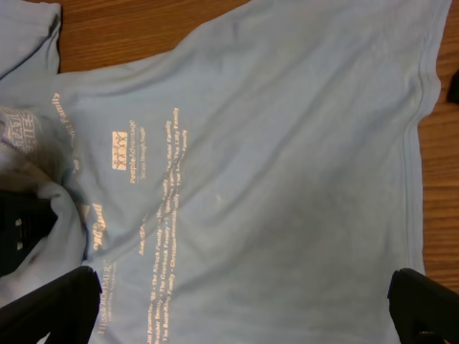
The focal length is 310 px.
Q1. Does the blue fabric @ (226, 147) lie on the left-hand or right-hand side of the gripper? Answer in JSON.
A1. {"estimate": "left"}

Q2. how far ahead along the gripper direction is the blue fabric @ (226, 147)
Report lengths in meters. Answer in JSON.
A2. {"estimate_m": 0.218}

